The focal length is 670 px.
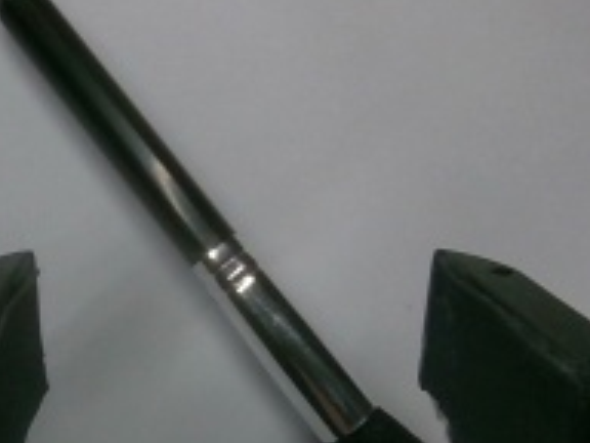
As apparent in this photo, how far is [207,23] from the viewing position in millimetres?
163

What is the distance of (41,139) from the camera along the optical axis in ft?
0.459

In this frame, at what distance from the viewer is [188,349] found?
0.456 feet

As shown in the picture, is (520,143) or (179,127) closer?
(179,127)

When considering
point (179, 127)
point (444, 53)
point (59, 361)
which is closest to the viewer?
point (59, 361)

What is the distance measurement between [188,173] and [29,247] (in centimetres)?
3.9

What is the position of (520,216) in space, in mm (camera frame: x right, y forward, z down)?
(55, 179, -1)

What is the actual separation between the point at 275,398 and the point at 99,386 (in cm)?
3.8

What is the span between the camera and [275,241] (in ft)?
0.502

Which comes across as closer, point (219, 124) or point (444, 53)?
point (219, 124)

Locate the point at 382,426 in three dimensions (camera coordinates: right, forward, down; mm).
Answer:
(17, 139, 42)

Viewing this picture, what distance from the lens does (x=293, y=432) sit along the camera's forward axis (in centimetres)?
14.2

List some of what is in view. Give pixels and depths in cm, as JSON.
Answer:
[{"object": "black-handled brush", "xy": [210, 247], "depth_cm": 13.7}]

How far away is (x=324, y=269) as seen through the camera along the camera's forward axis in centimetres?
15.5

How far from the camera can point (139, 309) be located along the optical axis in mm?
137

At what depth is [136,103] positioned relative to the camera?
15.1cm

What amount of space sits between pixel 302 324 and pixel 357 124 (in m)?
0.056
